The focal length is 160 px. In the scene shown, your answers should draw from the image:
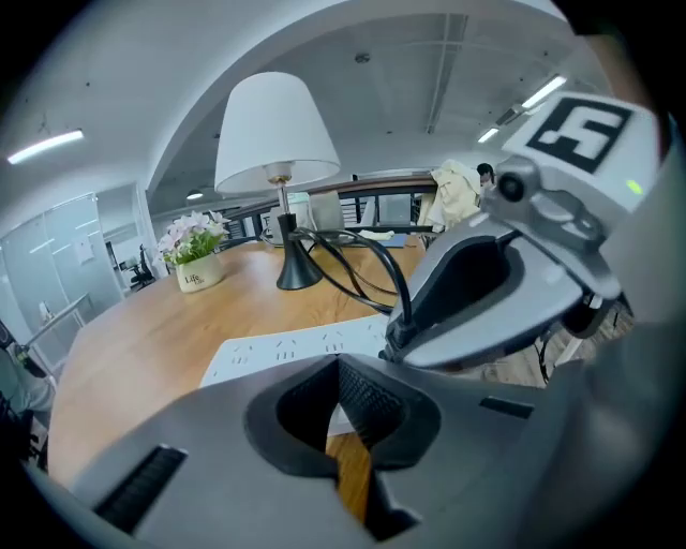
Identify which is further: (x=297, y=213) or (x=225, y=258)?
(x=225, y=258)

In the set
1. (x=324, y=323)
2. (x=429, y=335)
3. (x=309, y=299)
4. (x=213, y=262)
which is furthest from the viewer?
(x=213, y=262)

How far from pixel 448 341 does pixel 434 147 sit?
5532 mm

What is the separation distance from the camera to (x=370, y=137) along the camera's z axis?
358.0 centimetres

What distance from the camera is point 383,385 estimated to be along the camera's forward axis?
65mm

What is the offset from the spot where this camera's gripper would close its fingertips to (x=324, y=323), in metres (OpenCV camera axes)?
(-0.029, 0.006, 0.084)

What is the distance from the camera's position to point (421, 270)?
109 millimetres

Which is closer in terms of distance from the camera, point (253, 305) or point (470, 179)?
point (253, 305)

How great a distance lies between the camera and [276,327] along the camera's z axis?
195mm

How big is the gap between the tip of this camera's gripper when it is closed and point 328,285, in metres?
0.184

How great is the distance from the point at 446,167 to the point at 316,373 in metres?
0.756

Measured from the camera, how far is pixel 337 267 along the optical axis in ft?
1.210

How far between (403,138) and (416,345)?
5252 mm

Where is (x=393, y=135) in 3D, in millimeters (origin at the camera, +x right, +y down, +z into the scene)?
(1400, -3710, 3387)

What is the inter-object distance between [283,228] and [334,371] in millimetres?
254

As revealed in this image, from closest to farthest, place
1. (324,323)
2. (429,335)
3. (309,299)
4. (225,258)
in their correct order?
1. (429,335)
2. (324,323)
3. (309,299)
4. (225,258)

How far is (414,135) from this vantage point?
10.682 ft

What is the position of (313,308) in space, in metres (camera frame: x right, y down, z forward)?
(-0.040, 0.047, 0.228)

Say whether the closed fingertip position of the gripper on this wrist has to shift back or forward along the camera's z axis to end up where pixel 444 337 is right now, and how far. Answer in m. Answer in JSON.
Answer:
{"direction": "back", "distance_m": 0.041}

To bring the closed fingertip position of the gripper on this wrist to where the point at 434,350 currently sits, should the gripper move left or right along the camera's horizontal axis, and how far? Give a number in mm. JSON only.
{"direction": "right", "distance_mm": 38}

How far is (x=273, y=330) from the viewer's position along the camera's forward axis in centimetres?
19.0

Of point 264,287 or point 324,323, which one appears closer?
point 324,323

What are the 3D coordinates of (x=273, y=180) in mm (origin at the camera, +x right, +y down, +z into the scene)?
(-115, -163, 244)

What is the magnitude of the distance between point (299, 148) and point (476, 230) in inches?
7.80

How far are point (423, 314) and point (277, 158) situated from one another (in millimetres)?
209

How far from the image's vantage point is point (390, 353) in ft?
0.319

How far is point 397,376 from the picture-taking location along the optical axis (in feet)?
0.235
